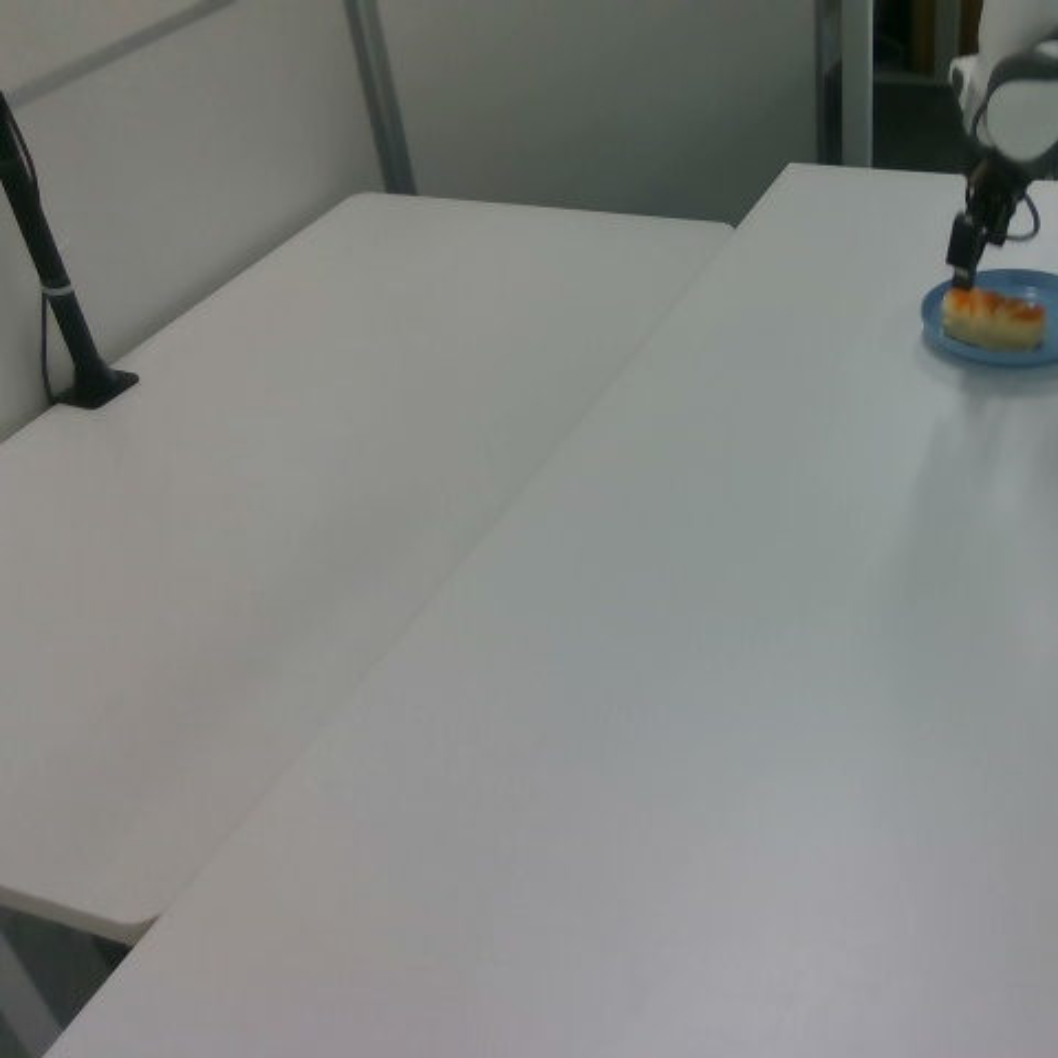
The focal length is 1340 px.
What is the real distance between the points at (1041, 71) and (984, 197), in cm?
23.8
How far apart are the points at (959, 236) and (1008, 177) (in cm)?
7.3
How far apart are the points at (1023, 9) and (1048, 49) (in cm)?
6.7
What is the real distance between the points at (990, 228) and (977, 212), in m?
0.033
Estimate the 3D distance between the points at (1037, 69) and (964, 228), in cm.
24.2
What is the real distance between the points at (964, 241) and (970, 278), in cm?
6.7
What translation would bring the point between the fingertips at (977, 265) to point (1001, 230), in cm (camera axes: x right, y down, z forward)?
2.6, -3.8, 0.1
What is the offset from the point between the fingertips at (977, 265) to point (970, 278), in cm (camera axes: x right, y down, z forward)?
-1.5, 2.1, -3.9
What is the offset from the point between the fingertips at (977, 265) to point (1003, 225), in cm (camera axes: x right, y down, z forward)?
2.7, -4.1, -0.4
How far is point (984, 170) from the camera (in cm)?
129.6
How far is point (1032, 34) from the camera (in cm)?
116.8
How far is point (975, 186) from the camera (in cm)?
131.5
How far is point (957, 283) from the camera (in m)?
1.392
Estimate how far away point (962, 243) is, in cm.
133.0
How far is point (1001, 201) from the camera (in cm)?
134.0
